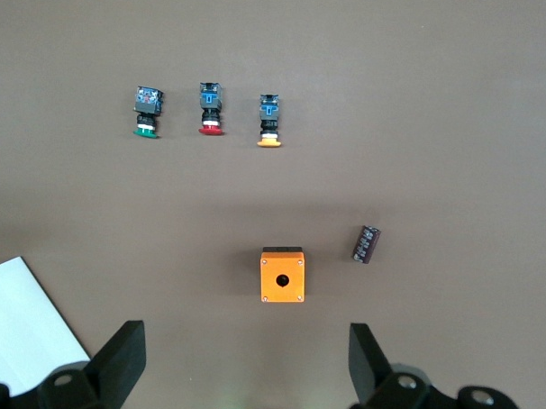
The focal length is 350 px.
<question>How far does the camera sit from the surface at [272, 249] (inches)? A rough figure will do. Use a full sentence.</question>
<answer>The distance from the camera to the surface at [272, 249] is 25 in.</answer>
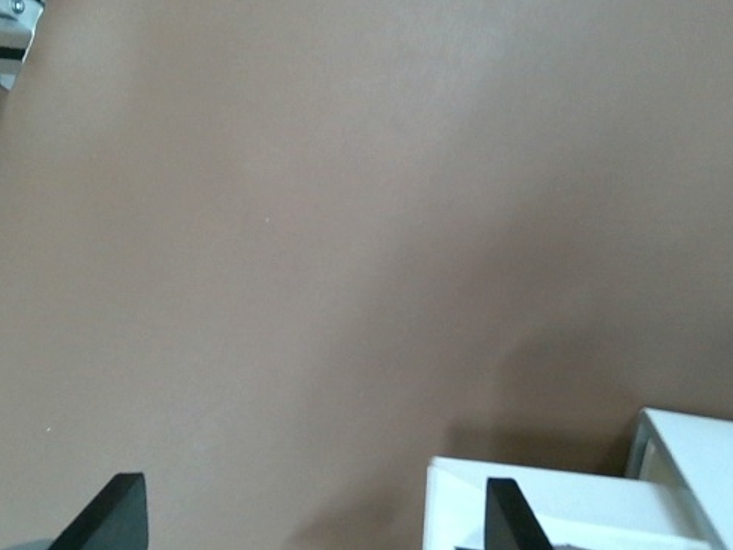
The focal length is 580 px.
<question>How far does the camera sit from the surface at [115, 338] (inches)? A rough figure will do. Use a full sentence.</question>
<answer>The distance from the camera to the surface at [115, 338] is 20 in.</answer>
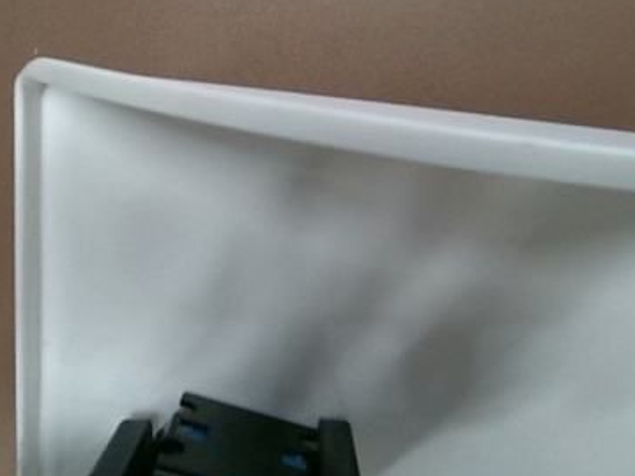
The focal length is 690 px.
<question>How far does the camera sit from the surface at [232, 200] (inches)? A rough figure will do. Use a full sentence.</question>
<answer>The distance from the camera to the surface at [232, 200] is 6 in.</answer>
